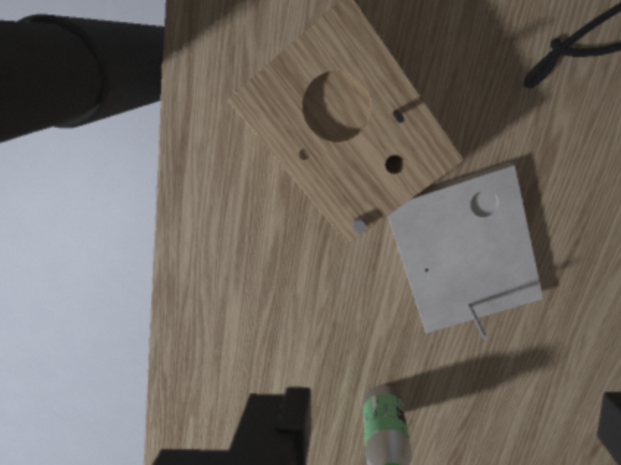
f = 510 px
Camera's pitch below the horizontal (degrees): 70
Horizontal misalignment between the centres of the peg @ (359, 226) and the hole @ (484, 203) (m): 0.12
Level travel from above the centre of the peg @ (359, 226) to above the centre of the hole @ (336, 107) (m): 0.10
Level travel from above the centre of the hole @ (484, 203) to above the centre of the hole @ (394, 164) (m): 0.10
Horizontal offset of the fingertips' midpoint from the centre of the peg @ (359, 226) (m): 0.06
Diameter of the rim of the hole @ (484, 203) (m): 0.03
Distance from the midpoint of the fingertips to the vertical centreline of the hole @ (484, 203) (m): 0.12
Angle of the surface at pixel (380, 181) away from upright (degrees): 89
